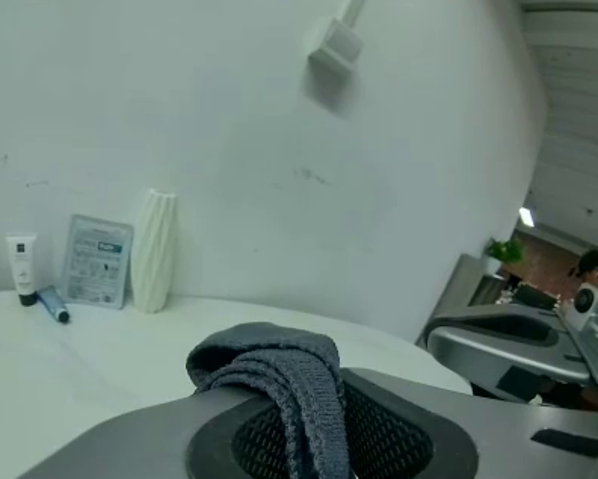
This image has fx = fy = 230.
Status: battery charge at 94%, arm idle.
Depth estimate for point [434, 91], please. -> 22.4 inches
camera to the cloth at [283, 378] distance pls -> 3.0 inches
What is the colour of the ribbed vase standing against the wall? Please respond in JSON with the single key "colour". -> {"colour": "white"}
Depth reading at point [301, 103]? -> 16.9 inches
How far away does point [497, 280] sit from the point where this was shot? -> 44.9 inches
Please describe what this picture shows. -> The picture shows a dark grey cloth held by a grey gripper in front of a white table, on which a ribbed vase, two tubes and a flat packet stand near a plain wall.
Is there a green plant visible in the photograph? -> Yes, there is.
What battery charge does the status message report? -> The reported battery charge is 94%.
